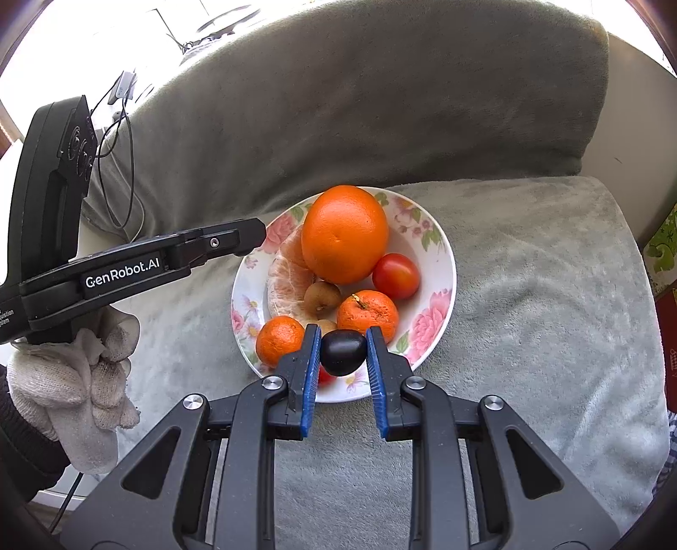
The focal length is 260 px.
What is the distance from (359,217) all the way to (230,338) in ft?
0.547

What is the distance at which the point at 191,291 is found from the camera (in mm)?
278

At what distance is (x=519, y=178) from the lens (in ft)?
0.729

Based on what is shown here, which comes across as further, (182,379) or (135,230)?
(135,230)

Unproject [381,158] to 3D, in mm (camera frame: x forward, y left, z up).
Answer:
(248, -43, 111)

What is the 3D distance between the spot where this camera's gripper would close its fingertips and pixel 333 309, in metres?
0.068

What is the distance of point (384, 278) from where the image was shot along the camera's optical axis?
17.7 cm

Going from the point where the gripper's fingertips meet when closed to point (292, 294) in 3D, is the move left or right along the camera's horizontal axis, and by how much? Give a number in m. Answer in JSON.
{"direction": "left", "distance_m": 0.039}

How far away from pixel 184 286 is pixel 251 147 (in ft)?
0.618

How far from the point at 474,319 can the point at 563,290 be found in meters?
0.086

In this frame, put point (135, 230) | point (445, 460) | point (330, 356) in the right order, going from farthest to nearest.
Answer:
point (135, 230) → point (330, 356) → point (445, 460)

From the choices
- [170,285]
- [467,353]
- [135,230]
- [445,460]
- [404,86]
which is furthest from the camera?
[135,230]

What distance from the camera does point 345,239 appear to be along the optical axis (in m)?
0.170

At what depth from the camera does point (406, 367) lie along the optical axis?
88 millimetres

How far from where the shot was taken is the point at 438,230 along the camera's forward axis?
0.182m

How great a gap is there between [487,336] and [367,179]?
0.196 m

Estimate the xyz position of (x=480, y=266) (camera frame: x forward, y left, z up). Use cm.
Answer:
(18.8, -11.2, 0.0)

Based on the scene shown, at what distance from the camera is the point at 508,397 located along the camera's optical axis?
0.441 feet

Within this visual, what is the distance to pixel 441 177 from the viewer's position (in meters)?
0.250

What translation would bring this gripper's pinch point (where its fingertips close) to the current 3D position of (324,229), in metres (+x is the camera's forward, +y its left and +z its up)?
(0.046, 0.012, 0.061)

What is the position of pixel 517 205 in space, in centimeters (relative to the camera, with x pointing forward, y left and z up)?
(20.0, -16.7, 5.7)

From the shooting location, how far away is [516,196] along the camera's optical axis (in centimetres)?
20.5

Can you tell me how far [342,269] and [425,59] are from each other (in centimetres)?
18.7

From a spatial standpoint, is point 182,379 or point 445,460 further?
point 182,379

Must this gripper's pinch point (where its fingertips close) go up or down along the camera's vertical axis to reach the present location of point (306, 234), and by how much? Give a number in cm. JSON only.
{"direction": "up", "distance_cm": 5.9}

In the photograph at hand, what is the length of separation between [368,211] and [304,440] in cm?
17.5

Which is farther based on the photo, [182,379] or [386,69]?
[182,379]
